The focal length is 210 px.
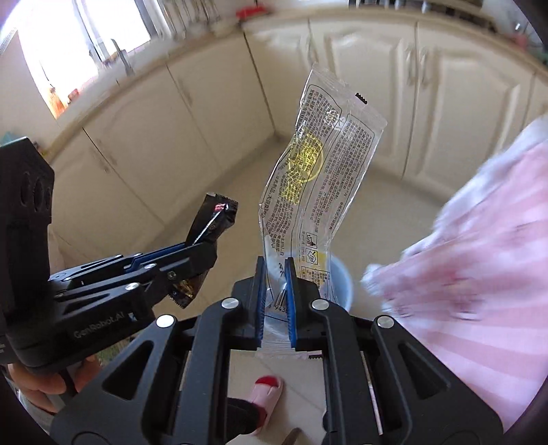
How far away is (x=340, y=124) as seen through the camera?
0.142 m

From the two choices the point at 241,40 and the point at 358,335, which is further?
the point at 241,40

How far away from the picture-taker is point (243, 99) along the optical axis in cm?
100.4

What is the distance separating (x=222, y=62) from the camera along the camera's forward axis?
2.635 feet

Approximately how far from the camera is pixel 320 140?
143mm

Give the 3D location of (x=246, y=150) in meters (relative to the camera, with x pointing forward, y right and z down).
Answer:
(1.183, -0.168, -0.353)

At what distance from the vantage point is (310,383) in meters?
0.512

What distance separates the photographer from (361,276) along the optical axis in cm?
70.5

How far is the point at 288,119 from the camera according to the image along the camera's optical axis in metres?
1.107

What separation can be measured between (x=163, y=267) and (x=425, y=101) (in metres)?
0.795

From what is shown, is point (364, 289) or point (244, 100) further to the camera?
point (244, 100)

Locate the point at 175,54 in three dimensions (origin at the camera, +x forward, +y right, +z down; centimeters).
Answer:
(63.3, -42.2, -66.0)

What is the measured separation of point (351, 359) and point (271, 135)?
52.32 inches

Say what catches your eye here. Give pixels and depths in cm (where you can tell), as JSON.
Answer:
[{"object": "clear wrapper", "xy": [319, 164]}, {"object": "black packet", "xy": [213, 222], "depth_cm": 14.4}, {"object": "blue bin", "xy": [342, 283], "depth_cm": 50.4}]

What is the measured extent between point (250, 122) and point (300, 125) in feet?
3.528

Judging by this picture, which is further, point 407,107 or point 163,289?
point 407,107

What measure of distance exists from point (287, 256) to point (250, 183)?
1060 millimetres

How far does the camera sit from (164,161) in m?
0.861
